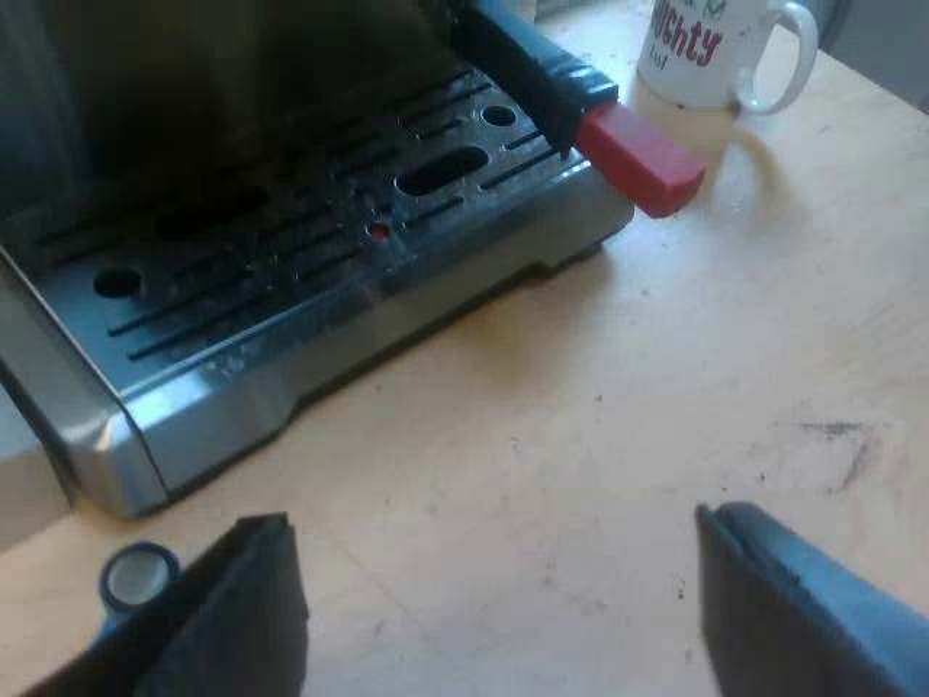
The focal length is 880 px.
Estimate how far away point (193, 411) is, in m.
0.346
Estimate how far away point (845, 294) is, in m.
0.513
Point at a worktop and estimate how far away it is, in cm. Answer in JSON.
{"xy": [610, 436], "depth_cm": 42.5}
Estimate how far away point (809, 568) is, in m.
0.094
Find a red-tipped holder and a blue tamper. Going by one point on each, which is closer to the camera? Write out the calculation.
Red-tipped holder: at (639, 157), depth ≈ 31.4 cm
Blue tamper: at (138, 578), depth ≈ 27.7 cm
Comparison: 27.7 < 31.4
Answer: blue tamper
